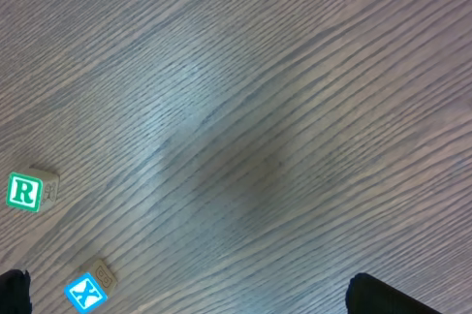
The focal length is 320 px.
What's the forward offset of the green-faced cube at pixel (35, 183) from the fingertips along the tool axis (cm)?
16.6
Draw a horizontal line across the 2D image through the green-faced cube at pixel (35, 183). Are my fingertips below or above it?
Below
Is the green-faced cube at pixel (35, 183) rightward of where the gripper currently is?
No
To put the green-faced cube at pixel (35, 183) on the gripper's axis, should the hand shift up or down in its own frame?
down
